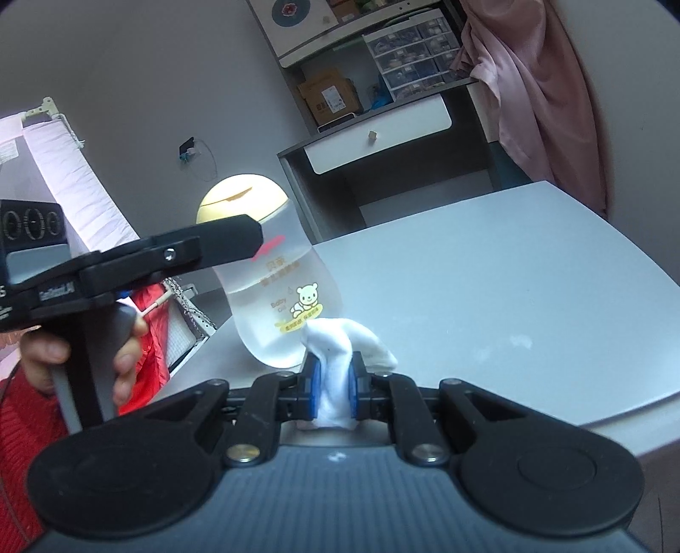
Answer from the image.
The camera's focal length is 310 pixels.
[request] Check whether the distance from the camera to the spot at pixel <320, 542> is below 1.7 cm.
Options: Yes | No
[reply] No
[request] How far does the spot at pixel <155, 108> lie from the point of view of this shot?
Options: 265.9 cm | 179.3 cm | 394.2 cm | 120.9 cm
[reply] 179.3 cm
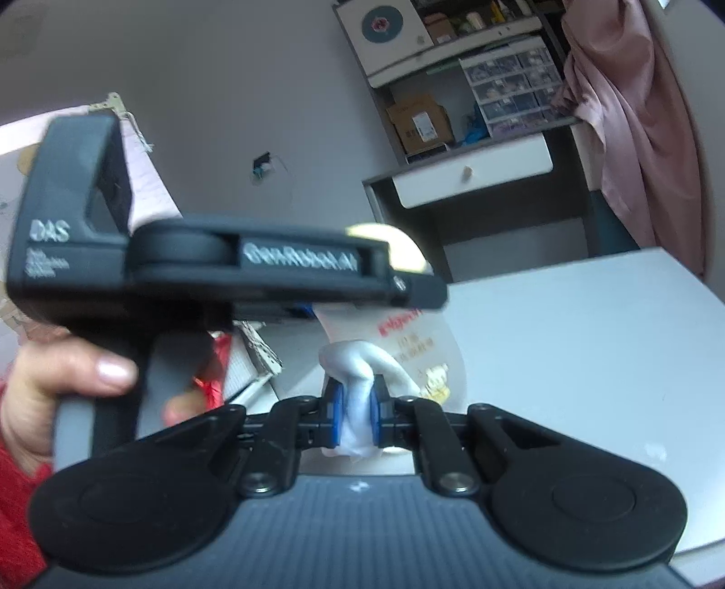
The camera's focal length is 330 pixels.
[request] Check whether the distance from the camera to the spot at pixel <502, 108> is below 52 cm.
Options: No | Yes
[reply] No
[request] How far does the spot at pixel <344, 12> lie from the point of view of this shot?
Options: 174.7 cm | 121.5 cm
[reply] 121.5 cm
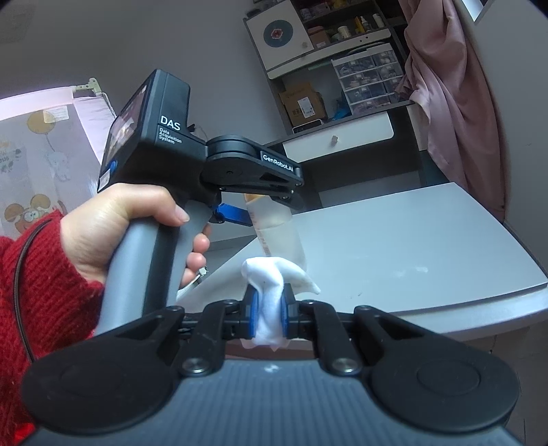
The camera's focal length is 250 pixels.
[request] Check whether the distance from the camera to the spot at pixel <329, 18> is below 200 cm.
Options: Yes | No
[reply] Yes
[request] How far does the spot at pixel <375, 149> lie from the point of view of this shot?
Options: 81.0 cm | 153.1 cm
[reply] 153.1 cm
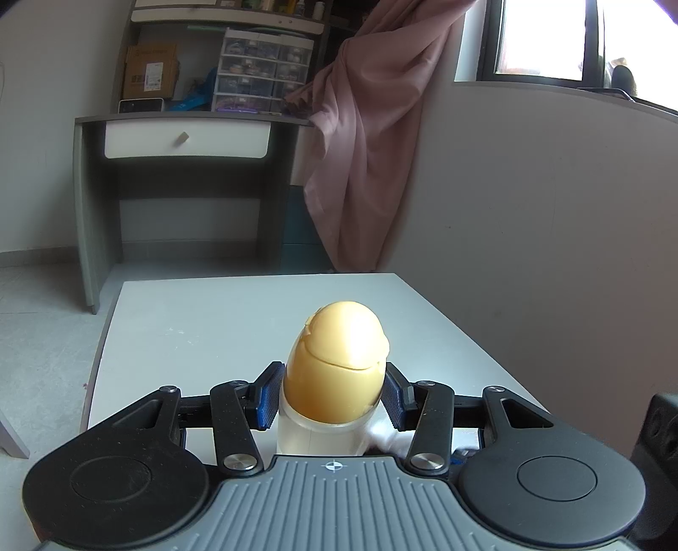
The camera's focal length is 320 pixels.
[request] Check whether the distance from the camera to the spot at pixel <153, 69> is below 50 cm.
Options: No | Yes
[reply] No
[request] How far does the spot at pixel <242, 47> lie from the point of view of this shot?
Options: 28.5 cm | 52.0 cm | 94.9 cm
[reply] 94.9 cm
